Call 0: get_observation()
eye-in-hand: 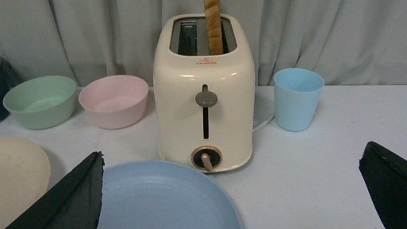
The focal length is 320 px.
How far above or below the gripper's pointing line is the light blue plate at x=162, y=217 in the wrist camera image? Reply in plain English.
Move 25.9 cm down.
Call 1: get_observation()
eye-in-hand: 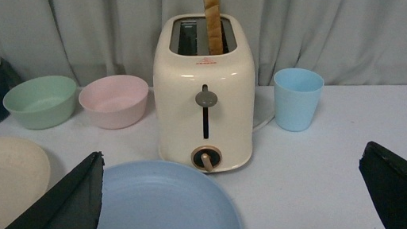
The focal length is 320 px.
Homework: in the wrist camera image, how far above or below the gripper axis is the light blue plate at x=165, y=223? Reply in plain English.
Target offset 25.9 cm down.
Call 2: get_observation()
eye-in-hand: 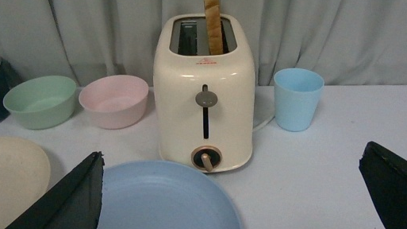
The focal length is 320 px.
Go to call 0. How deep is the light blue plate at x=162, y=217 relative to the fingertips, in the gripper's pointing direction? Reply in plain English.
Roughly 17.0 cm.
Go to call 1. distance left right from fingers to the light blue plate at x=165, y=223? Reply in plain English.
About 4.2 cm to the left.
